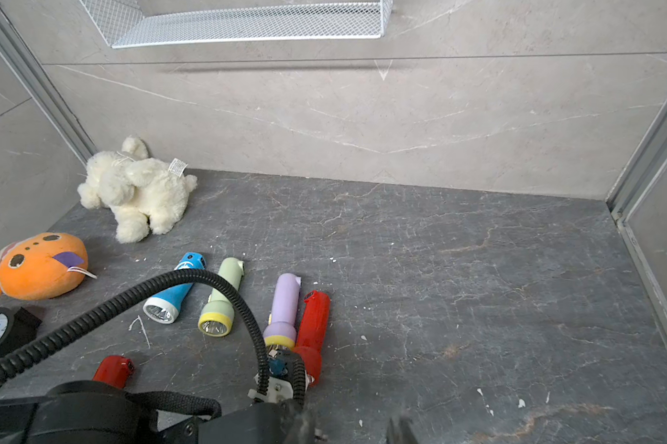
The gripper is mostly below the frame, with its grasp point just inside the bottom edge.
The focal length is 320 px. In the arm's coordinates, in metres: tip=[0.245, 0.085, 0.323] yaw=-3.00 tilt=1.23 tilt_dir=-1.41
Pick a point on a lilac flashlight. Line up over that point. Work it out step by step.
Lilac flashlight: pixel (279, 333)
Going straight down, the gripper lands: below the image
Gap right in the image ≈ -0.119 m
Gap up in the image ≈ 0.189 m
Image right, in the arm's axes = (cos(yaw), sin(yaw)) = (cos(-3.00), sin(-3.00)) = (-0.990, -0.141)
Image up, in the arm's axes = (-sin(yaw), cos(yaw)) = (0.141, -0.990)
Move = gap right × image right + gap up × image up = -0.119 × (-0.990, -0.141) + 0.189 × (0.141, -0.990) = (0.144, -0.170) m
New position = tip + move = (0.245, 0.085) + (0.144, -0.170) = (0.389, -0.085) m
Length of the move = √(0.144² + (-0.170)²) = 0.223 m
Lined up before moving (within 0.02 m)? 0.223 ≥ 0.02, so no
